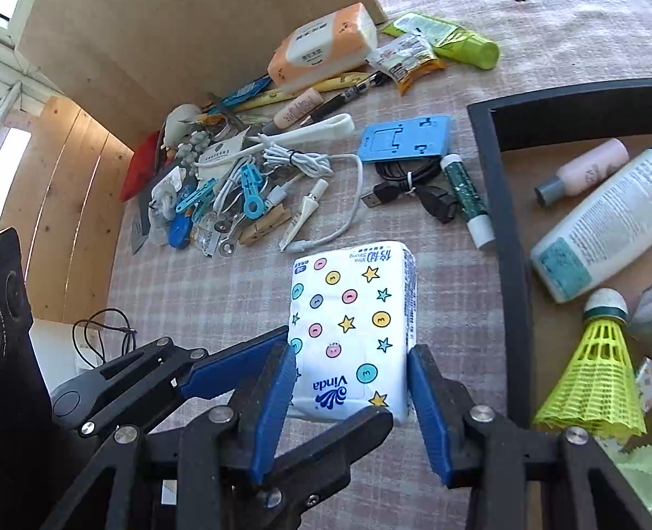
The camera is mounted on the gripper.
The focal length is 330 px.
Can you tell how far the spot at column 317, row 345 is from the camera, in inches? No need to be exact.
5 in.

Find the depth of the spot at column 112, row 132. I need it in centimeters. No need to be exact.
53 cm.

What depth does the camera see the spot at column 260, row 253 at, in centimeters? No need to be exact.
31 cm.

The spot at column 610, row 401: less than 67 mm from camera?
No.

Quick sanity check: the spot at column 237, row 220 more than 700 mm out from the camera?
No.

